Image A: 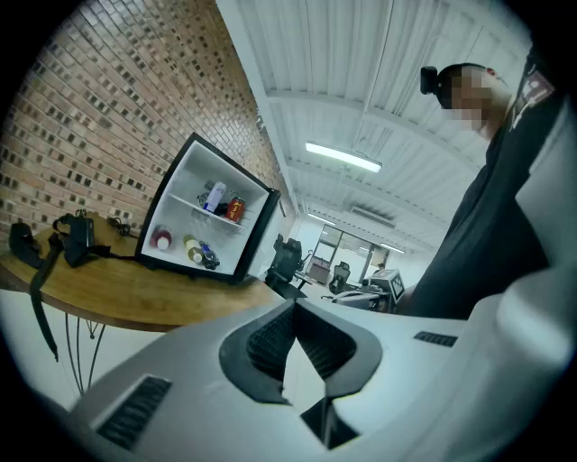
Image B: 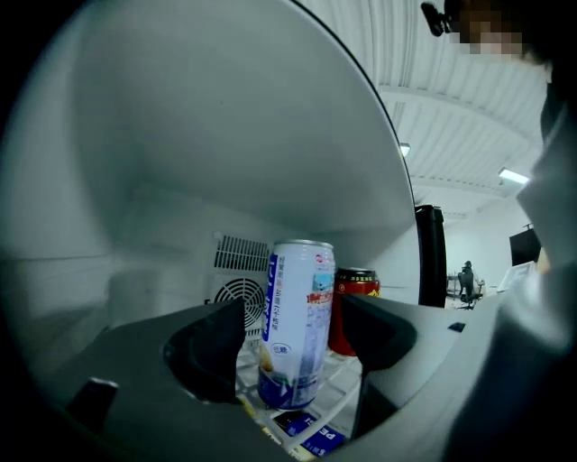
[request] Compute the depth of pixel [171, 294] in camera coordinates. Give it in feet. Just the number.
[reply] 0.5
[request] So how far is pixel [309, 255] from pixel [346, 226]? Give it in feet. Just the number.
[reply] 0.6
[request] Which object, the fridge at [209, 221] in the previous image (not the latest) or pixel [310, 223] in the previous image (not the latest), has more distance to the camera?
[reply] pixel [310, 223] in the previous image (not the latest)
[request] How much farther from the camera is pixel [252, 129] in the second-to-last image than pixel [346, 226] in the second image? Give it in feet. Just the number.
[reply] 4.7
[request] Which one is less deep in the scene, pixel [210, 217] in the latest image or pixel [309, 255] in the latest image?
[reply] pixel [309, 255] in the latest image
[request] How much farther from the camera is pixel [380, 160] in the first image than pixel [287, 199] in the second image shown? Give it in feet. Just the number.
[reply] 6.3
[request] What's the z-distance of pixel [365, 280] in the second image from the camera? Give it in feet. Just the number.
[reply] 0.5
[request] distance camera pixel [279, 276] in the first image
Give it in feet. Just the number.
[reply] 5.8
